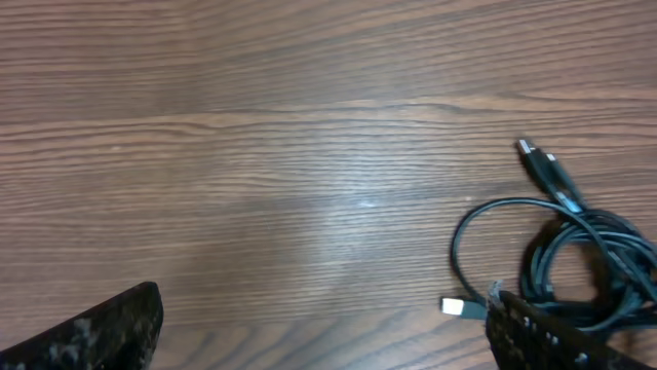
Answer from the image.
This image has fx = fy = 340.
* **forward end effector travel left to the small silver-tipped plug at (458, 306):** 10.8 cm
* **wrist-cam fingertip alignment to the small silver-tipped plug at (458, 306):** 9.5 cm right, 11.4 cm down
